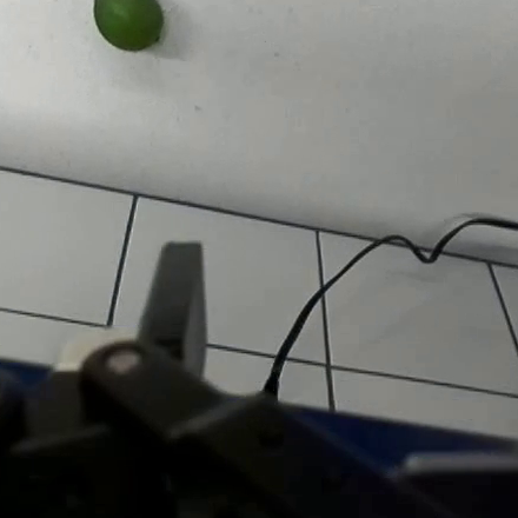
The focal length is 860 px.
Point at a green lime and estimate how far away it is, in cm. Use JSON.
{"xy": [126, 8], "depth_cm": 76.4}
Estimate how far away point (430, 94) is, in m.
0.864
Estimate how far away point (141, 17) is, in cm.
77.1
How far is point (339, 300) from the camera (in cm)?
86.4
